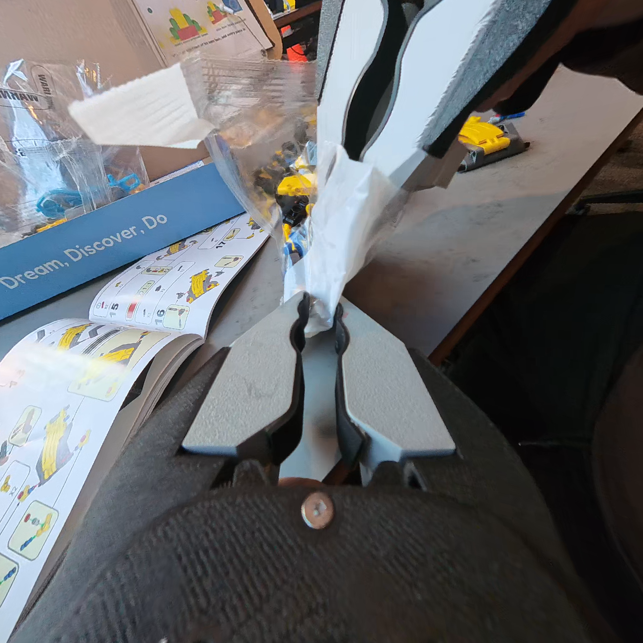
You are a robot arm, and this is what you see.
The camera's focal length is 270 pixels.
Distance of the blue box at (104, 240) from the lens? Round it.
25 centimetres
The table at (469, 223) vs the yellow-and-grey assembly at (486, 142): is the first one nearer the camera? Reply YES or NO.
YES
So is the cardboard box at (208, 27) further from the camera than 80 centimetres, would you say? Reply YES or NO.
NO
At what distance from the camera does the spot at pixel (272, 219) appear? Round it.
16 centimetres
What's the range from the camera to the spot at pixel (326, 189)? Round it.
12 centimetres
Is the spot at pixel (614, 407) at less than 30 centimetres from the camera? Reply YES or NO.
YES
